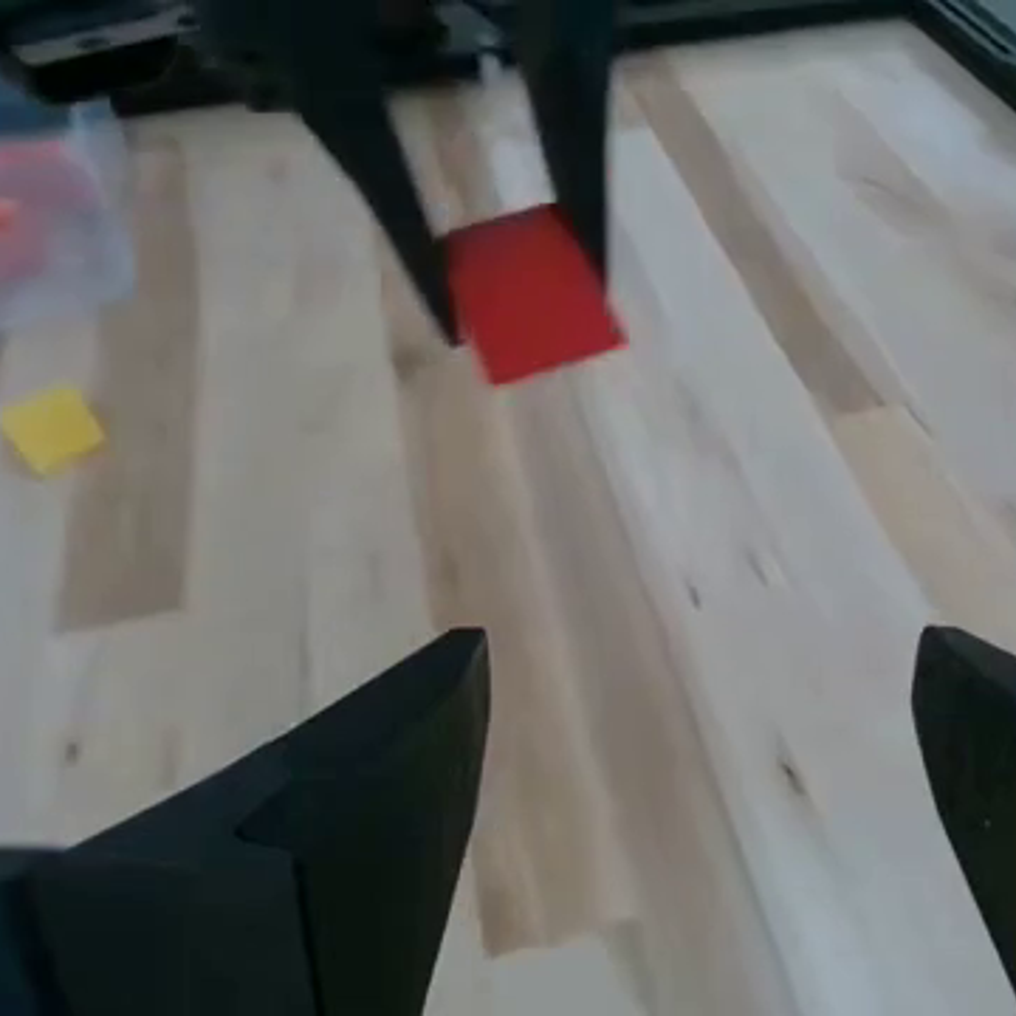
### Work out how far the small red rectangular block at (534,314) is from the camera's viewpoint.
7.6 in.

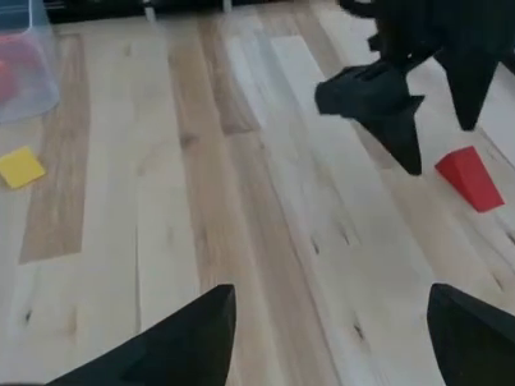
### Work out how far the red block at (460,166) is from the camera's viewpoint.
14.5 in.

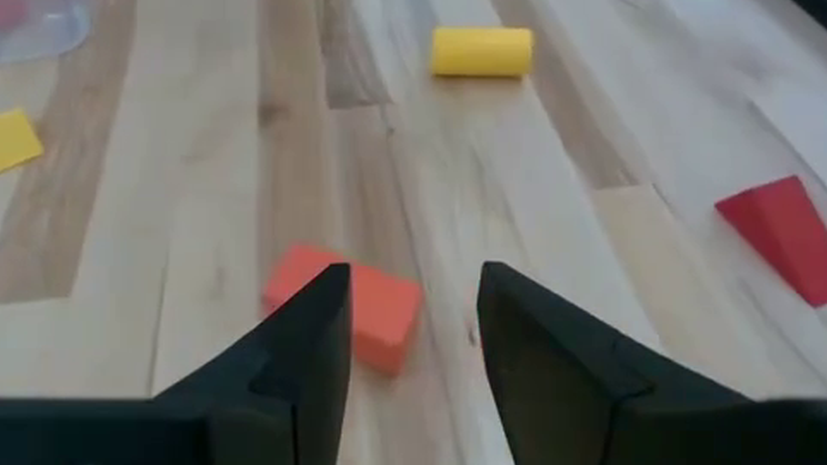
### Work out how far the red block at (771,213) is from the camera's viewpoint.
10.4 in.

